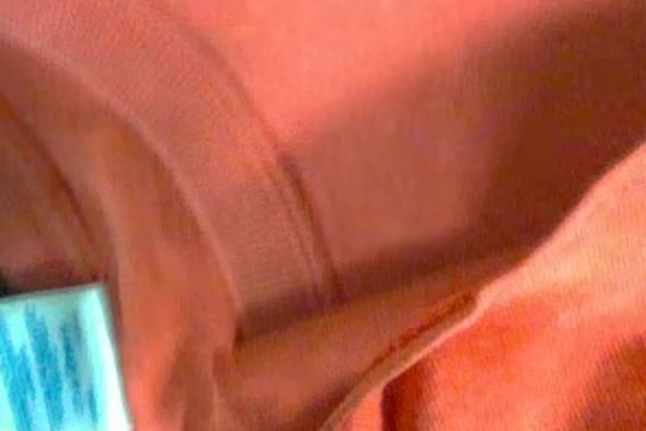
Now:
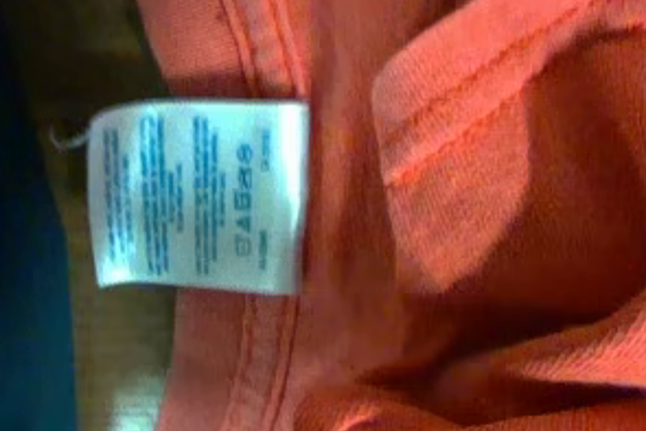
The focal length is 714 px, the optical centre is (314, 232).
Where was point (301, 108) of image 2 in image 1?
[99, 288]
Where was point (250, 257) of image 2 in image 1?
[85, 410]
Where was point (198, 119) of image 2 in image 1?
[27, 310]
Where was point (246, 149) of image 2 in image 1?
[66, 327]
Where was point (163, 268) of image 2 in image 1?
[27, 430]
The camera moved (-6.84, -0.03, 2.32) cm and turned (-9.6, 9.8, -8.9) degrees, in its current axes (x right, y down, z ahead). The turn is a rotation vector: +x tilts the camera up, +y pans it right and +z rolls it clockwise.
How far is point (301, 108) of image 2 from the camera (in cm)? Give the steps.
In image 1: (99, 288)
Lens distortion: small
Corrected for the turn = (99, 288) rotated by (9.6, -9.8, 8.9) degrees = (-41, 121)
Shift in x = -41 - 301 = -342 px
Pixels from centre = -41 - 314 = -355 px
Depth = (focal length * move right - pixels from centre * move ahead) / shift = (714 * (-6.84) - (-355) * 2.32) / (-342) = (-4883.76 - (-823.6)) / (-342) = -4060.16 / (-342) = 11.9 cm
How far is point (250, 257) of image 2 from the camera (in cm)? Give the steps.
In image 1: (85, 410)
Lens distortion: small
Corrected for the turn = (85, 410) rotated by (9.6, -9.8, 8.9) degrees = (-69, 247)
Shift in x = -69 - 250 = -319 px
Pixels from centre = -69 - 314 = -383 px
Depth = (focal length * move right - pixels from centre * move ahead) / shift = (714 * (-6.84) - (-383) * 2.32) / (-319) = (-4883.76 - (-888.56)) / (-319) = -3995.2 / (-319) = 12.5 cm
